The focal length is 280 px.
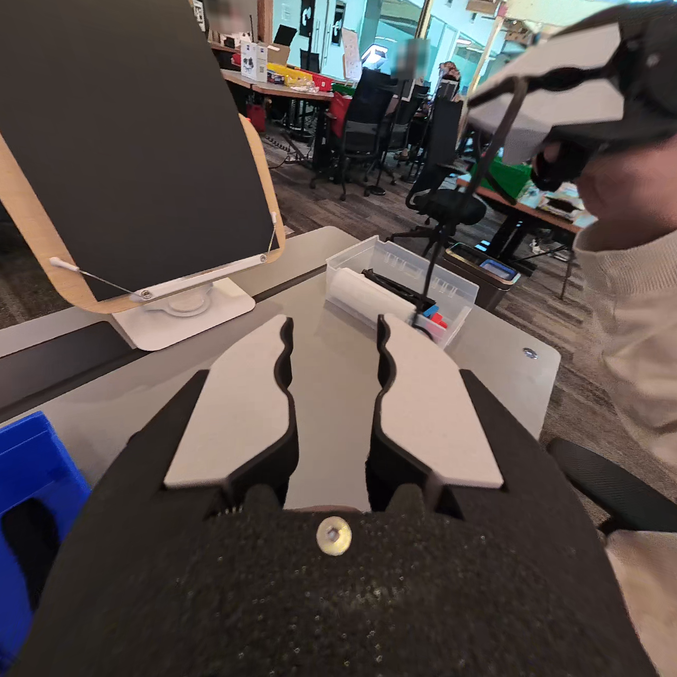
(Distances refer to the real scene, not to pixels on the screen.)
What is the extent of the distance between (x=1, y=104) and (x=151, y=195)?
0.442 ft

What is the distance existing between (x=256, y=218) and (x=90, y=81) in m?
0.23

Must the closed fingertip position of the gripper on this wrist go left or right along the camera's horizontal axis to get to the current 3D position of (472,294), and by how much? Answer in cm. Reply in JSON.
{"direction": "right", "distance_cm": 30.9}

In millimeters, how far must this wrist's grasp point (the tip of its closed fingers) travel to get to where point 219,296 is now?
525

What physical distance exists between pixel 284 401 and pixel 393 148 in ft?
14.04

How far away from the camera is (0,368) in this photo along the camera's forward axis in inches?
15.94

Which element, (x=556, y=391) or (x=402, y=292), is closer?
(x=402, y=292)

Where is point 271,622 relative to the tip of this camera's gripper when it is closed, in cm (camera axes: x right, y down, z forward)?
(-0.8, 5.0, -10.3)

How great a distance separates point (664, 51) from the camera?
0.575 feet

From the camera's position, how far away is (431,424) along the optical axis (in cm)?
7.4

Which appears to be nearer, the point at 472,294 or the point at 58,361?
the point at 58,361

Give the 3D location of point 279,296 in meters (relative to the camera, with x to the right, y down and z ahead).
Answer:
(-0.134, -0.094, 0.639)

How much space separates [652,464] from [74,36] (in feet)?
7.56

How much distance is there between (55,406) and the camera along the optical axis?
384 mm

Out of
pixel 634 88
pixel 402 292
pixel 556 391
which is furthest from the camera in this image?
pixel 556 391

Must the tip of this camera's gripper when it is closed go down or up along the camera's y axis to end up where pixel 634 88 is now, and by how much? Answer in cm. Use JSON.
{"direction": "up", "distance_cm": 14.9}

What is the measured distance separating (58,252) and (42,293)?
4.996ft

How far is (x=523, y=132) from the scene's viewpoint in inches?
7.83

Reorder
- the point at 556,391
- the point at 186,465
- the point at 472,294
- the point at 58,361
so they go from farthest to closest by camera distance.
the point at 556,391, the point at 472,294, the point at 58,361, the point at 186,465

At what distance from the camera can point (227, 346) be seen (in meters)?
0.51

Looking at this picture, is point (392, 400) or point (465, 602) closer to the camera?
point (465, 602)

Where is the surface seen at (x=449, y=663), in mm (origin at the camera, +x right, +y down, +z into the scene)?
(14, 42, 37)

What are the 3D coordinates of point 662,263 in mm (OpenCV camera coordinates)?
(269, -62, 236)

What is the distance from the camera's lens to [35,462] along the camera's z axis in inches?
11.74

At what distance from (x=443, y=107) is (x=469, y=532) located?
8.045 feet

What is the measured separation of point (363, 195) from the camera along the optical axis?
3241 mm

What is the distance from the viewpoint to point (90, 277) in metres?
0.34
